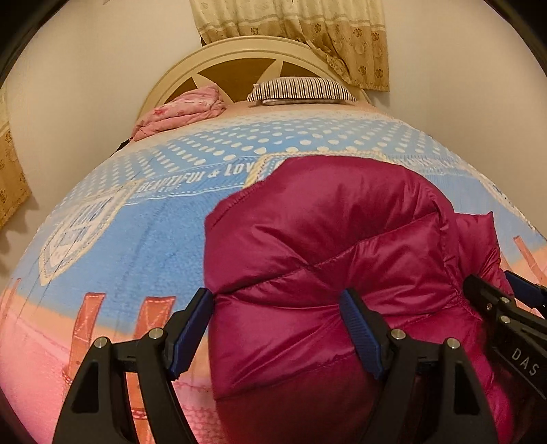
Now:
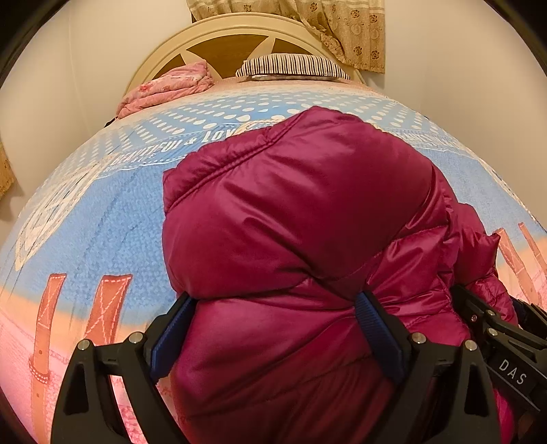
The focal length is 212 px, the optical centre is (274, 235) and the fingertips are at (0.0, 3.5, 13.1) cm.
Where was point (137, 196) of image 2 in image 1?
[170, 226]
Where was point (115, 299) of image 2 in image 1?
[160, 316]
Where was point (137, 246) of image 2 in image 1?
[178, 272]
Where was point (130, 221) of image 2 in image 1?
[167, 249]
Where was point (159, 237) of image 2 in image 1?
[197, 265]
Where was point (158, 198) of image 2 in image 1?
[191, 229]
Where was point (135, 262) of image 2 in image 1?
[177, 285]
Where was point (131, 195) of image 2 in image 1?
[164, 225]
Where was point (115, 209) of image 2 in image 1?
[150, 237]
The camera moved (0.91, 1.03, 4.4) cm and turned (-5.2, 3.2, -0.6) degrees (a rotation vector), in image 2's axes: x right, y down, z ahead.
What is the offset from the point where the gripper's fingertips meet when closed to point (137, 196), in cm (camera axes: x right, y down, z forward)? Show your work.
In image 1: (170, 226)
Lens distortion: too large to triangulate
Depth by eye ≈ 22.7 cm
Right of the camera ≈ -17.7 cm
Down from the camera ≈ -5.0 cm
From the fingertips = (right, down, depth) - fingertips = (-17.7, -5.0, 22.7) - (0.0, 3.5, 13.1) = (-17.7, -8.5, 9.6) cm
Between the fingers? no
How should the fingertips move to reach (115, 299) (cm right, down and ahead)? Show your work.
In image 1: (160, 316)
Lens distortion: too large to triangulate
Depth by eye ≈ 13.0 cm
Right of the camera ≈ -13.0 cm
Down from the camera ≈ 5.2 cm
From the fingertips = (right, down, depth) - fingertips = (-13.0, 5.2, 13.0) - (0.0, 3.5, 13.1) = (-13.0, 1.7, -0.1) cm
Between the fingers? no
